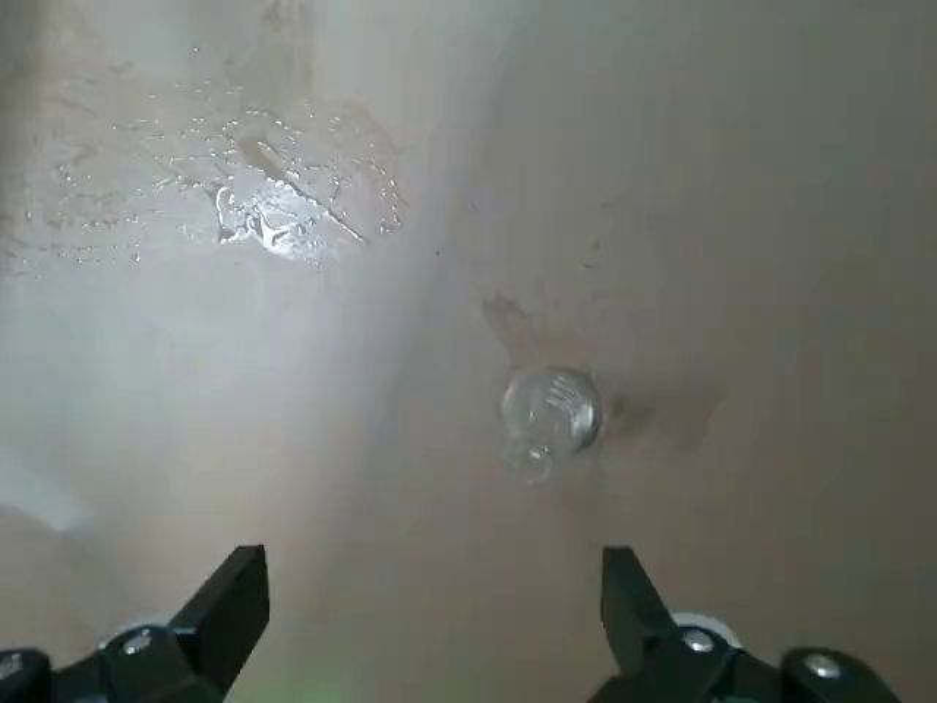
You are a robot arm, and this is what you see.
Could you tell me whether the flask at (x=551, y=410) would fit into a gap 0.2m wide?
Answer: yes
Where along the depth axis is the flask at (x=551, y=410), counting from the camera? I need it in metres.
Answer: 0.549
